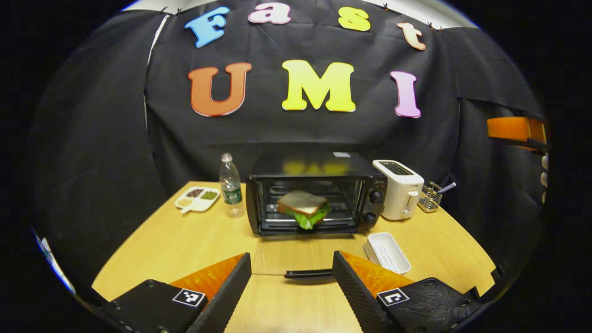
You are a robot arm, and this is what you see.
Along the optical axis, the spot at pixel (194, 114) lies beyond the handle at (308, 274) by 41.6 cm.
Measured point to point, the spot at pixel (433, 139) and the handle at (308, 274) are 96.9 cm apart.
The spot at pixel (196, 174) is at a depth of 79.5 cm.
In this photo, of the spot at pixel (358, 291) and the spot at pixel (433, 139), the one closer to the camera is the spot at pixel (358, 291).
